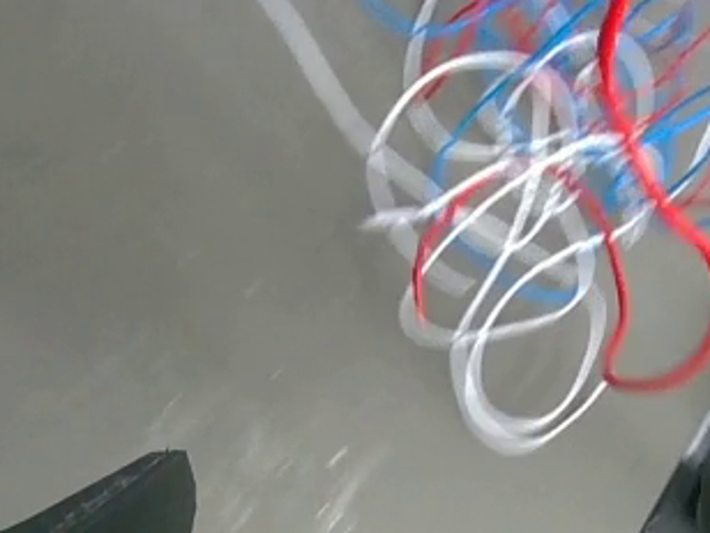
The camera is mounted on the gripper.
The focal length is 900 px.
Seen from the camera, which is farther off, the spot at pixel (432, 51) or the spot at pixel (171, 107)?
the spot at pixel (432, 51)
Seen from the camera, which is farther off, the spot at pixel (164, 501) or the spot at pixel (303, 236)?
the spot at pixel (303, 236)
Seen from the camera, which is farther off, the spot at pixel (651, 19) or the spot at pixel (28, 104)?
the spot at pixel (651, 19)
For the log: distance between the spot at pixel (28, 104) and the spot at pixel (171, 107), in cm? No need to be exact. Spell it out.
four centimetres
